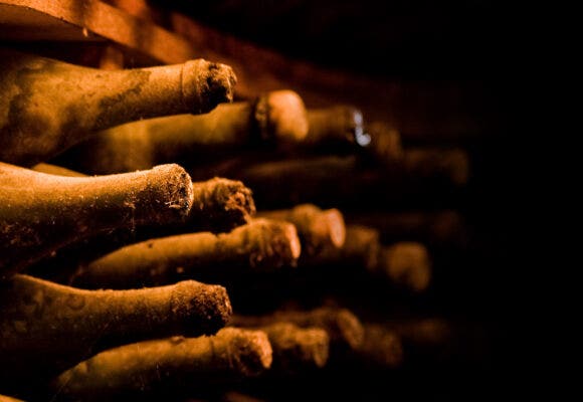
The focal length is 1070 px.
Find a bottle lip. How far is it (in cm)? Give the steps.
Position in the image: (206, 84)
Edges: (182, 92), (236, 76)
Span in the image = √((236 − 182)² + (92 − 76)²) = 56 px
True span ≈ 2.9 cm
Depth = focal length × true span / span in the image = 1070 × 2.9 / 56 = 55.4 cm
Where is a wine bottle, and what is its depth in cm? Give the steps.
Position in the image: (191, 135)
Edges: (52, 161), (304, 113)
Span in the image = √((304 − 52)² + (161 − 113)²) = 257 px
True span ≈ 14.7 cm
Depth = focal length × true span / span in the image = 1070 × 14.7 / 257 = 61.2 cm
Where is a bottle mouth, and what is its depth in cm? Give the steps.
Position in the image: (360, 130)
Edges: (355, 110), (364, 146)
Span in the image = √((364 − 355)² + (146 − 110)²) = 37 px
True span ≈ 2.4 cm
Depth = focal length × true span / span in the image = 1070 × 2.4 / 37 = 69.4 cm
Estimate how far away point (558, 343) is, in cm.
91.0
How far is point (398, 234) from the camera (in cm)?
82.8
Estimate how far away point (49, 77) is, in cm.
56.7
